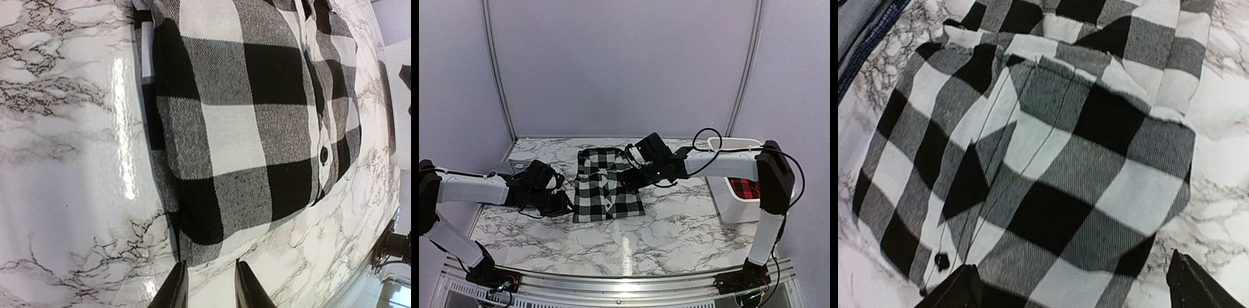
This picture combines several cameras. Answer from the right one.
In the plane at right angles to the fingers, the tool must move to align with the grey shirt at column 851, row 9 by 26.0 cm left and 13.0 cm up.
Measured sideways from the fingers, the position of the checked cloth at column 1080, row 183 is 0.8 cm right.
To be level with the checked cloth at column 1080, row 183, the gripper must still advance 7.0 cm.
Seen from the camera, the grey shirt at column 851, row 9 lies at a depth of 23.2 cm.
